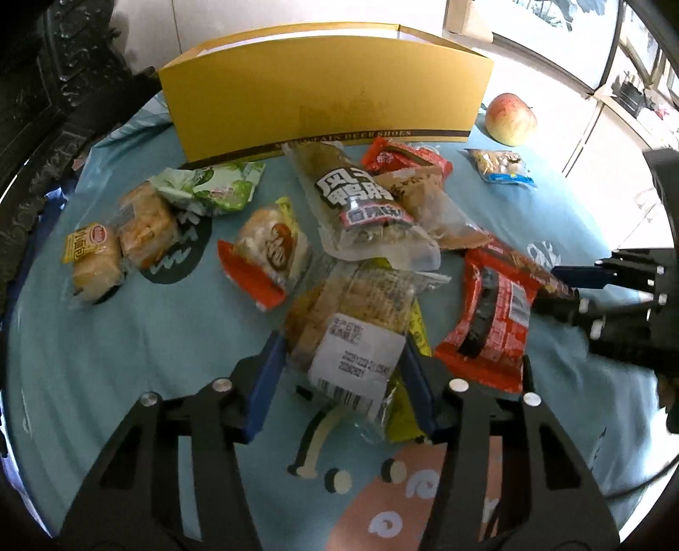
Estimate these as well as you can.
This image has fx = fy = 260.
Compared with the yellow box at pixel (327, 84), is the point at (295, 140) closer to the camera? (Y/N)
N
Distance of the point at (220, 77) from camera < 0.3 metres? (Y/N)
Y
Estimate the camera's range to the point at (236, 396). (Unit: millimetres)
71 millimetres
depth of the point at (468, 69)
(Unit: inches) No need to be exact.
7 inches
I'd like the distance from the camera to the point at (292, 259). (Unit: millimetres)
145 millimetres
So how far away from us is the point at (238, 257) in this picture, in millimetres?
141 millimetres
